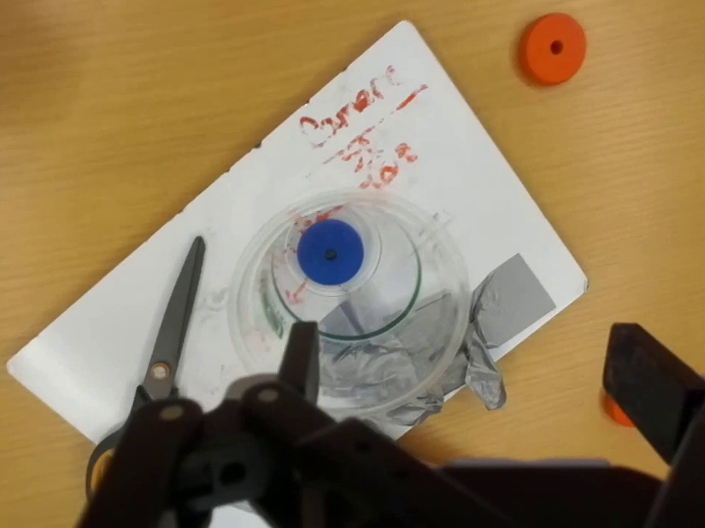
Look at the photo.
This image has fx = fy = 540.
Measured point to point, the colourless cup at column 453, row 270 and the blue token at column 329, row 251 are 78 millimetres apart.
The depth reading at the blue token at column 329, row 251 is 305 millimetres.
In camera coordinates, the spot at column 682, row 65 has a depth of 315 millimetres.
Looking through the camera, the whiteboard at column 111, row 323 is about 312 millimetres away.
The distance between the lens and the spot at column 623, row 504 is 86 millimetres.
